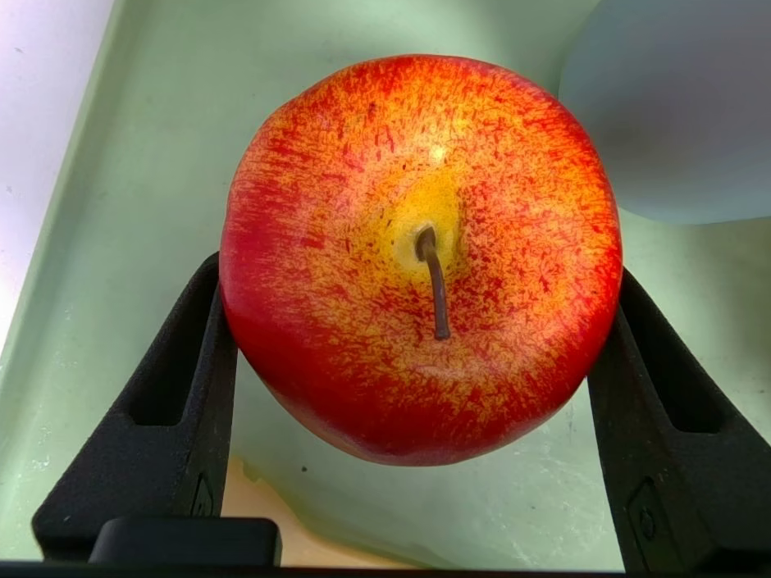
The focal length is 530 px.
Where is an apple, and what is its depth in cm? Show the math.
Location: (421, 255)
Opposite edges: (421, 55), (421, 465)
Span in pixels = 465 − 55 = 410 px
Actual span ≈ 6.8 cm
Distance = focal length × actual span ÷ span in pixels = 530 × 6.8 ÷ 410 = 8.8 cm
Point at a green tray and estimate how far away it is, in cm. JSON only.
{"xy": [216, 52], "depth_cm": 15.6}
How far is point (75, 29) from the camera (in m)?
0.158
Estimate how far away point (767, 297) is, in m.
0.156
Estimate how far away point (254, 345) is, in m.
0.088
